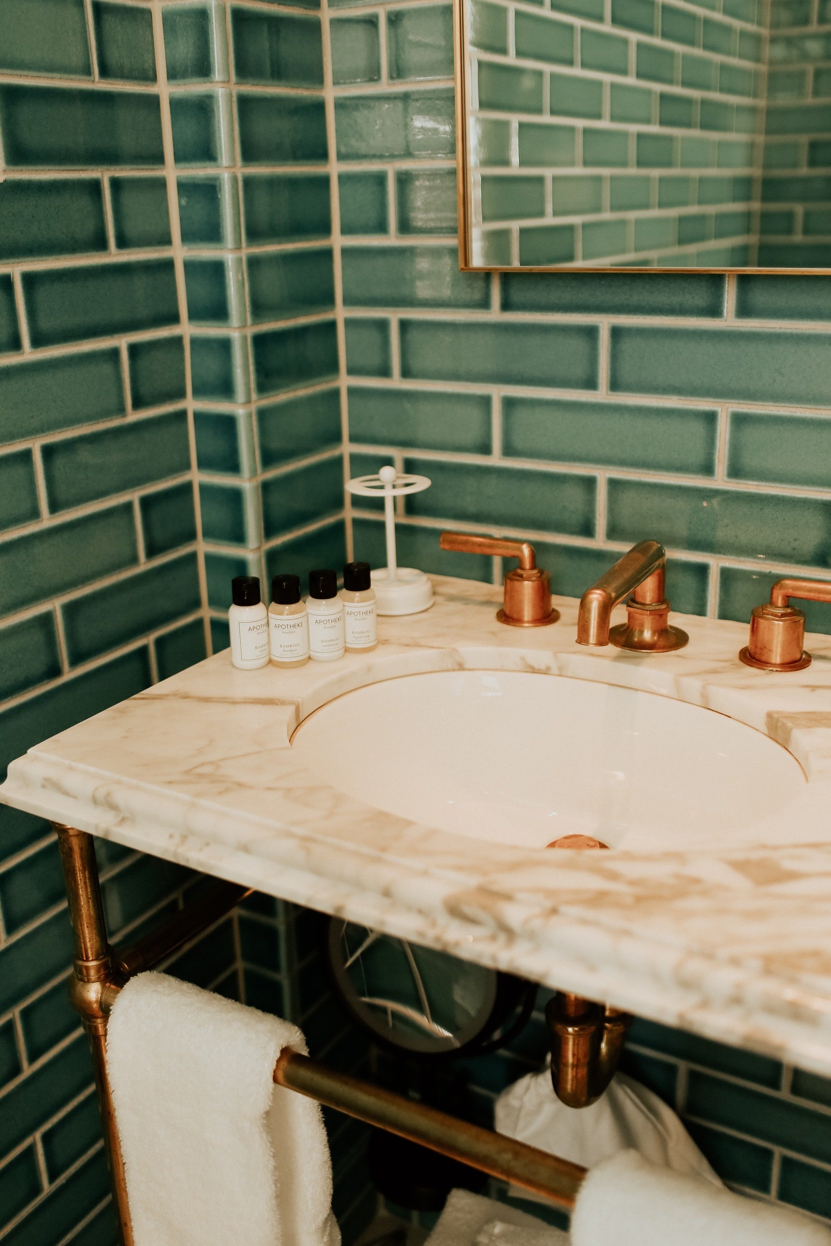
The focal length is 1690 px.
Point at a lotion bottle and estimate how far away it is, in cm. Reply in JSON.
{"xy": [288, 623], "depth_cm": 141.5}
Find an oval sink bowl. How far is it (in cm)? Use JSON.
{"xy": [549, 760], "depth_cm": 143.4}
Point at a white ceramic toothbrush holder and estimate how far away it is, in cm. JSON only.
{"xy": [394, 576], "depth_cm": 153.9}
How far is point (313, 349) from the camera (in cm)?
155.8
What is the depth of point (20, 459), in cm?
135.8
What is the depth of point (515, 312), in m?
1.50
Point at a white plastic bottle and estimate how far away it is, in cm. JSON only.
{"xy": [248, 624], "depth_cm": 140.6}
